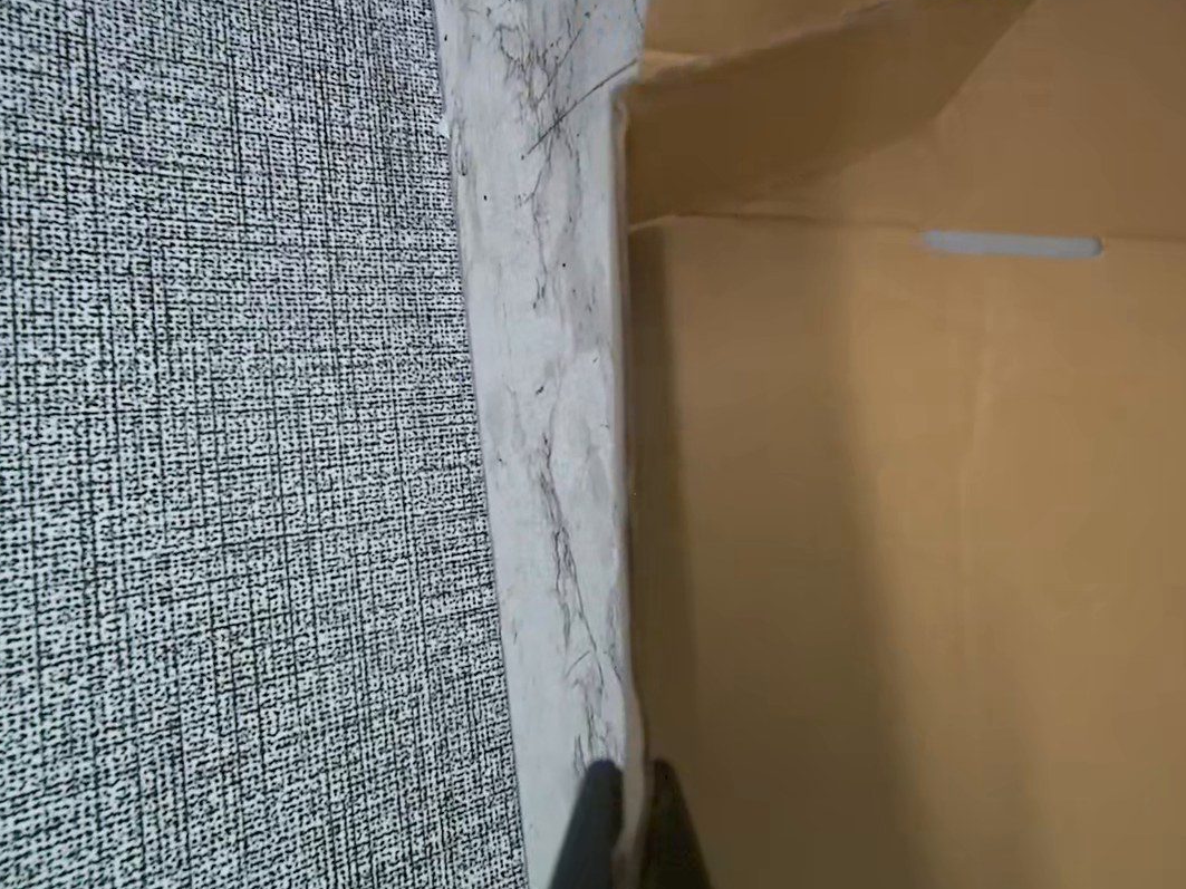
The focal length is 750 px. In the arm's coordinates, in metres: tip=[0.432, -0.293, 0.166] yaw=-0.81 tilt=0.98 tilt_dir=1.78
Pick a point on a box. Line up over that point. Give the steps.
Box: pixel (1145, 292)
Where the gripper would land: (955, 651)
Error right in the image ≈ 0.019 m
Error up in the image ≈ 0.066 m
Image right, in the arm's axes = (cos(yaw), sin(yaw)) = (cos(-0.81), sin(-0.81)) = (0.689, -0.724)
Image up, in the arm's axes = (-sin(yaw), cos(yaw)) = (0.724, 0.689)
Move = error right × image right + error up × image up = 0.019 × (0.689, -0.724) + 0.066 × (0.724, 0.689) = (0.061, 0.032) m
Goal = tip + move = (0.432, -0.293) + (0.061, 0.032) = (0.493, -0.261) m
Length of the move = √(0.061² + 0.032²) = 0.069 m
Lined up before moving (within 0.02 m)? 0.069 ≥ 0.02, so no
